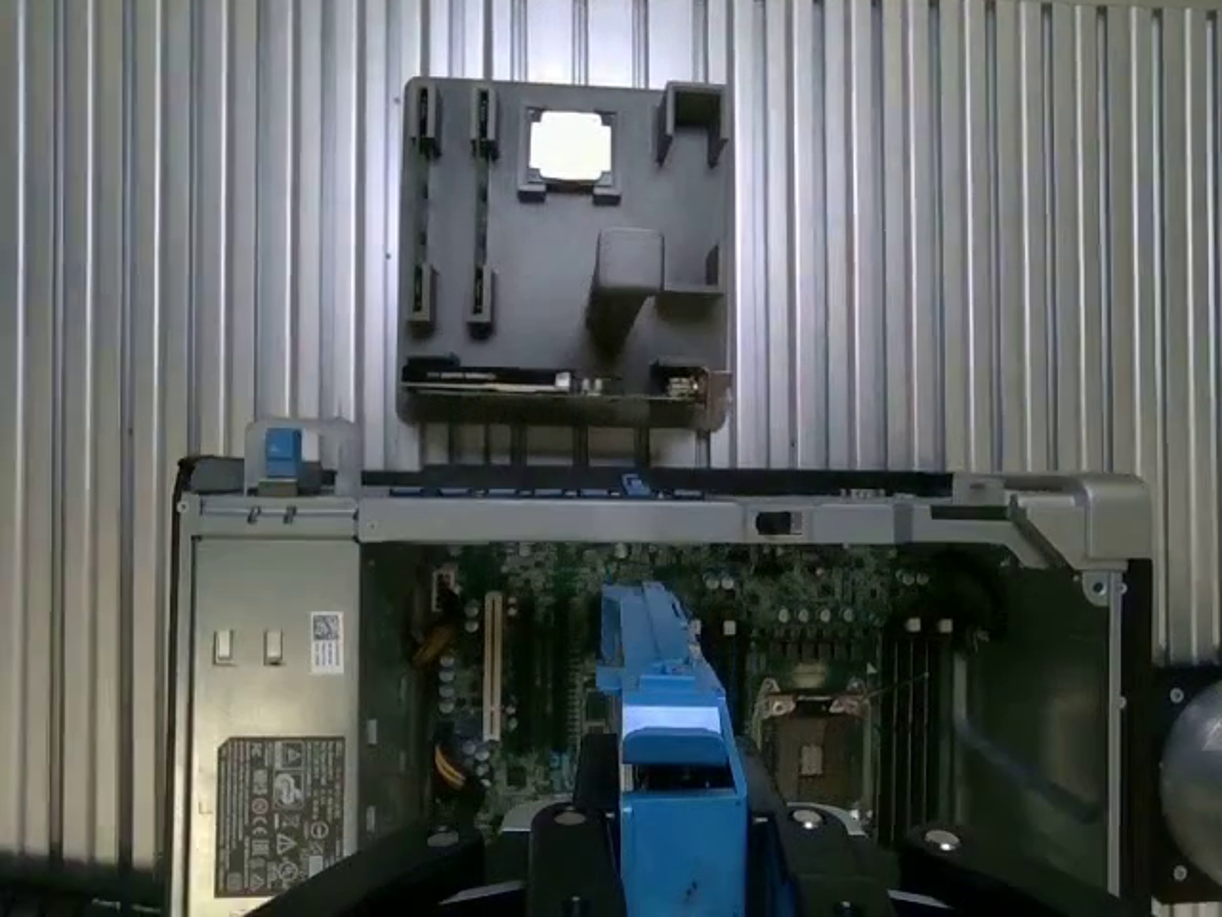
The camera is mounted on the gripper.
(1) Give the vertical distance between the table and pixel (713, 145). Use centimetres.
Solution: 1.9
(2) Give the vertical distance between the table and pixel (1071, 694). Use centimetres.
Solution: 11.9
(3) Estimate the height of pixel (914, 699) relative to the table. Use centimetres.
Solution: 0.0
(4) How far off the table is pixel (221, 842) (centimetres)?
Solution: 14.5
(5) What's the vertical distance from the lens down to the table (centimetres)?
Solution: 46.6
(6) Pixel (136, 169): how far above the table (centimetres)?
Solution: 0.0
